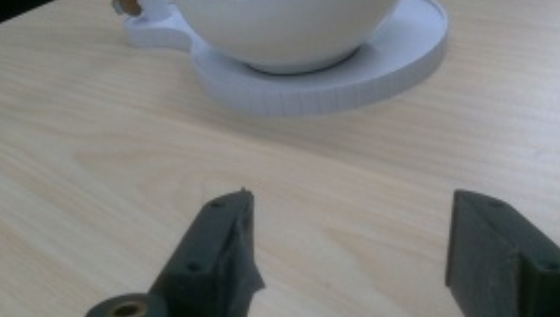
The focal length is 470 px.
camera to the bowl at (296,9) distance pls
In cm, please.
22.4 cm
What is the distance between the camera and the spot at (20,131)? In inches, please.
12.0 in
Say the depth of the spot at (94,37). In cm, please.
41.4 cm
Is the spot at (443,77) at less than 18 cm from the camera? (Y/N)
N
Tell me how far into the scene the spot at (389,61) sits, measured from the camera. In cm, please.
26.8 cm
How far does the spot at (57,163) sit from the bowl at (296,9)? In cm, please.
15.6 cm
